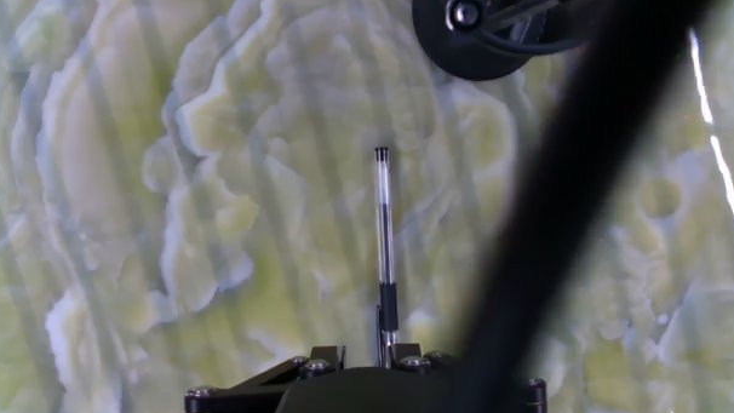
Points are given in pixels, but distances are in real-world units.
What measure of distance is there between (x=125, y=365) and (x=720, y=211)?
385 mm

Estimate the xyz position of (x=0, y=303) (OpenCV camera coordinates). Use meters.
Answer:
(-0.222, 0.059, 0.331)

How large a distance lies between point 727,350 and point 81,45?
0.445 metres

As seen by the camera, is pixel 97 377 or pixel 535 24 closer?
pixel 535 24

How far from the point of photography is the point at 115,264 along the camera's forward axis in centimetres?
33.2

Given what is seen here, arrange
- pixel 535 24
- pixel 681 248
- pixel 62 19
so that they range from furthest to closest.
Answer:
1. pixel 681 248
2. pixel 62 19
3. pixel 535 24

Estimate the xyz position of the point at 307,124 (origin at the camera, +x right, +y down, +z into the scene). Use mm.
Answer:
(-36, -50, 331)

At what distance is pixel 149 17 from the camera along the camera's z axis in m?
0.321

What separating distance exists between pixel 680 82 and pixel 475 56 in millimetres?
133

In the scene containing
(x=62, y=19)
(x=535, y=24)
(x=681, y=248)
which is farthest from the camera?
(x=681, y=248)

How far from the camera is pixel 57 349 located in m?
0.335

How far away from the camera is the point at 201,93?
32.6cm

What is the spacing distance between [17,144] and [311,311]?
200 millimetres

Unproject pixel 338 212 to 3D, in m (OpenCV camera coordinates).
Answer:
(-0.018, 0.004, 0.337)

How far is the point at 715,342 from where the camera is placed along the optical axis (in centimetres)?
35.5

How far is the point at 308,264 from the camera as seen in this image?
0.338 meters

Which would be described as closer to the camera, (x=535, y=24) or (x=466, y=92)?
(x=535, y=24)

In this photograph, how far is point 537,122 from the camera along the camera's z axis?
0.334 meters

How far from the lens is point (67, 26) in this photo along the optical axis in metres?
0.319

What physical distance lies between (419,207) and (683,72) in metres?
0.180

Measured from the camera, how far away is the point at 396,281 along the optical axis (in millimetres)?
342

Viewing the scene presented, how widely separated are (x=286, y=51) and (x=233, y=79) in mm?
36
